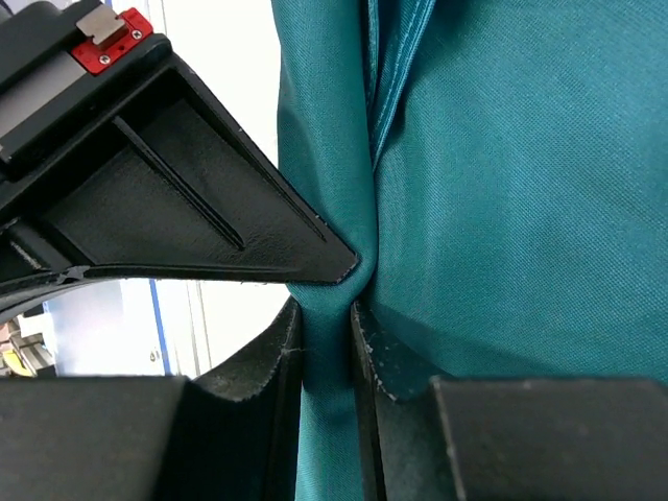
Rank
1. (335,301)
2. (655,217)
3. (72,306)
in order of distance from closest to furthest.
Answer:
1. (655,217)
2. (335,301)
3. (72,306)

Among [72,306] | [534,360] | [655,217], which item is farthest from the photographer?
[72,306]

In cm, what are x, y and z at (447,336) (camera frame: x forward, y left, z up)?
(12.4, -3.5, -2.6)

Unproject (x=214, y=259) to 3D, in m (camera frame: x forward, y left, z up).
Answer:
(0.124, 0.036, -0.002)

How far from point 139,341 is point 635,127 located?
0.34 meters

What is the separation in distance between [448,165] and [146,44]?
0.283 ft

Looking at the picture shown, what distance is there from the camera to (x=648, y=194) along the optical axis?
0.282 feet

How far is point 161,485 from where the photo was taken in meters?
0.03

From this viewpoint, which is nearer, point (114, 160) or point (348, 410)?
point (114, 160)

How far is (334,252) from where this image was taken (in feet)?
0.43

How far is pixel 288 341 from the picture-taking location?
10.4cm

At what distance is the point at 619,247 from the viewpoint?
91 millimetres

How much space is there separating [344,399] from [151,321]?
0.21 m

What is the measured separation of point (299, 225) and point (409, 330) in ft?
0.16

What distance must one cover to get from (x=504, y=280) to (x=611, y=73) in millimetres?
54

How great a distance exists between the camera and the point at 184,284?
0.25 m

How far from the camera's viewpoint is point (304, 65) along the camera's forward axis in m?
0.12

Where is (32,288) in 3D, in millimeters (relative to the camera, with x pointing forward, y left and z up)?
(103, 76, -9)

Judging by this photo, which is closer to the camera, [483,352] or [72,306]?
[483,352]

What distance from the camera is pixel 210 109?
115 mm

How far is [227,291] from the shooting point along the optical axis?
221 millimetres

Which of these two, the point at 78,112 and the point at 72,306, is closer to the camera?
the point at 78,112

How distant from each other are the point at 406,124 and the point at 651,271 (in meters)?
0.07
